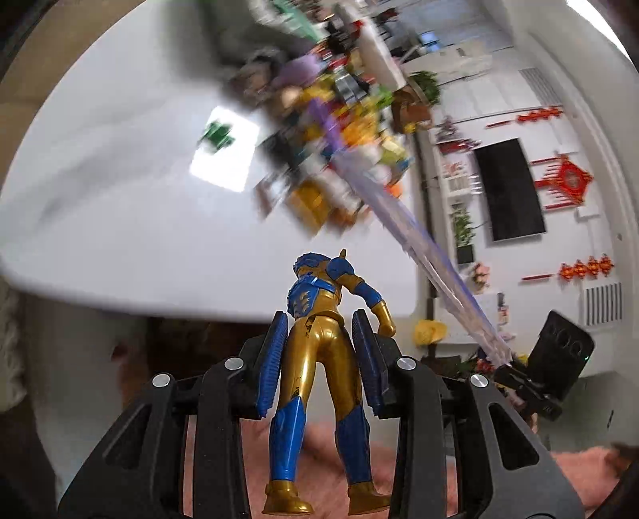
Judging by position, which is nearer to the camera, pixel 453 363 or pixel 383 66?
pixel 383 66

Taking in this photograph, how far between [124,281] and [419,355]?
2.65 m

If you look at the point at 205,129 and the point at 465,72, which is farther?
the point at 465,72

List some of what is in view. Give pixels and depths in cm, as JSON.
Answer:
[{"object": "white table", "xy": [120, 239], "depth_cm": 17.2}]

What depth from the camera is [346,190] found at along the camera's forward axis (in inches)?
14.19

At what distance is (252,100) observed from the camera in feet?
0.96

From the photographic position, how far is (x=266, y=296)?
29.0cm

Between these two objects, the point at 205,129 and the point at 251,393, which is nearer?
the point at 251,393

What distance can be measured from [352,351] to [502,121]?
368.3cm

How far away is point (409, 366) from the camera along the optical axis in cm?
7.6

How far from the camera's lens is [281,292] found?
1.009 feet

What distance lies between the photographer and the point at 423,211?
9.254ft

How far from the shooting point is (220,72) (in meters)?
0.25

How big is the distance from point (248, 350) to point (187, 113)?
0.28 metres

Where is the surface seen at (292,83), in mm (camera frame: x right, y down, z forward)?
(-43, -262, 296)

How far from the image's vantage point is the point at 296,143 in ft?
1.03

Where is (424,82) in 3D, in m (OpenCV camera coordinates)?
(1.368, -2.330, 2.416)

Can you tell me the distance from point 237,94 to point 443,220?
9.270 feet
